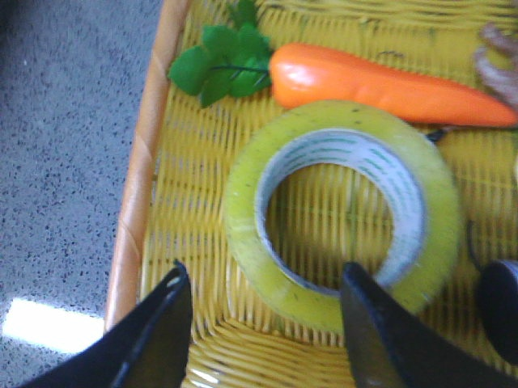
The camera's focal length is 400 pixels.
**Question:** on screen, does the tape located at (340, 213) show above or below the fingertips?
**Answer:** Above.

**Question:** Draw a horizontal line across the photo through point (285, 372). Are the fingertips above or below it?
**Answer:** Above.

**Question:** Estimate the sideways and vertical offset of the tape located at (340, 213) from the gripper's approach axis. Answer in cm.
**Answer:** 4.9 to the right / 3.0 down

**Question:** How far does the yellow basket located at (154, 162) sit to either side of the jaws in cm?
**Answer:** 5.4 to the left

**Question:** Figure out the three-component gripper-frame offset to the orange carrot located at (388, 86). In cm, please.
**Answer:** 7.5 to the right / 4.4 up / 13.6 forward

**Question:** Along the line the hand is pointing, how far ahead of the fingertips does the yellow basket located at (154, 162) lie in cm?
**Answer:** 9.4

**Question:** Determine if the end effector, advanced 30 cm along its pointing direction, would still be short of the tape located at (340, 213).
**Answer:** No.

